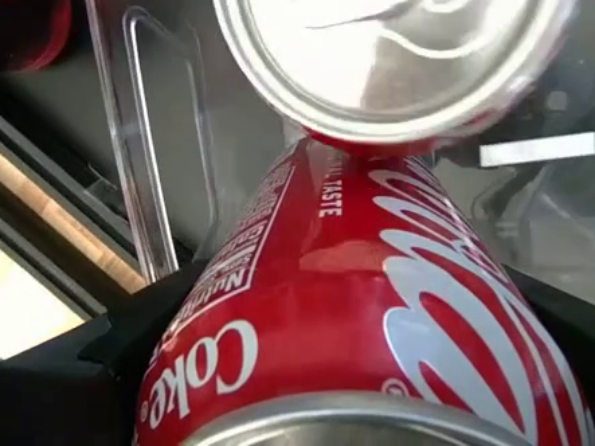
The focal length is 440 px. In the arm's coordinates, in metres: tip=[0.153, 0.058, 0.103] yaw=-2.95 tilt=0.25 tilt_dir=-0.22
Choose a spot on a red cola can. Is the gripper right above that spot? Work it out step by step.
Red cola can: pixel (340, 325)
Spot straight below the gripper: (375, 196)
Offset right in the picture: about 0.007 m (measured in the arm's xy plane; from this camera angle, the point appears left of the landing spot)
Offset up in the picture: about 0.018 m (measured in the arm's xy plane; from this camera angle, the point appears below the landing spot)
Picture right, in the arm's axes = (cos(yaw), sin(yaw)) = (cos(-2.95), sin(-2.95)) = (-0.982, -0.190)
Picture up, in the arm's axes = (-sin(yaw), cos(yaw)) = (0.190, -0.982)
Move = offset right * picture right + offset up * picture up = 0.007 * (-0.982, -0.190) + 0.018 * (0.190, -0.982) = (-0.003, -0.019) m
New position = tip + move = (0.153, 0.058) + (-0.003, -0.019) = (0.150, 0.039) m
Distance to move = sqrt((-0.003)^2 + (-0.019)^2) = 0.019 m
Lined up (within 0.02 m)? 0.019 < 0.02, so yes
